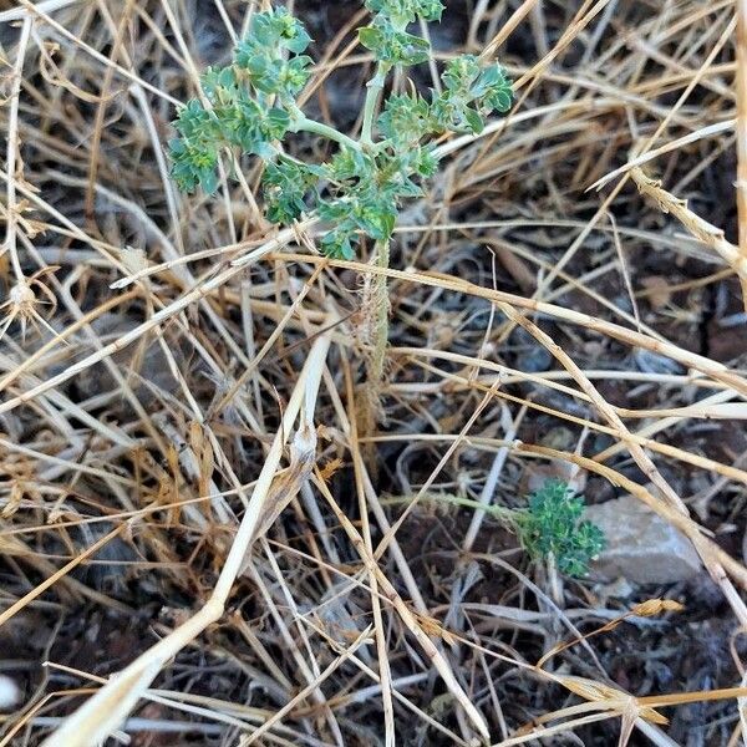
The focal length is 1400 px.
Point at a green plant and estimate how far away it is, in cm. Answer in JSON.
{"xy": [547, 526], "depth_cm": 39.7}
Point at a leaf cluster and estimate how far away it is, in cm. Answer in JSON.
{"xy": [243, 101], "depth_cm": 34.1}
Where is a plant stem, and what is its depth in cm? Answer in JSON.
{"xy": [380, 319], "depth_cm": 39.6}
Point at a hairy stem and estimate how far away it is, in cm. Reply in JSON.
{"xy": [374, 345], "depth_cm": 41.5}
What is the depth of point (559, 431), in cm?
46.5
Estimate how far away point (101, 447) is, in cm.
44.1
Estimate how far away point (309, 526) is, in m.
0.438
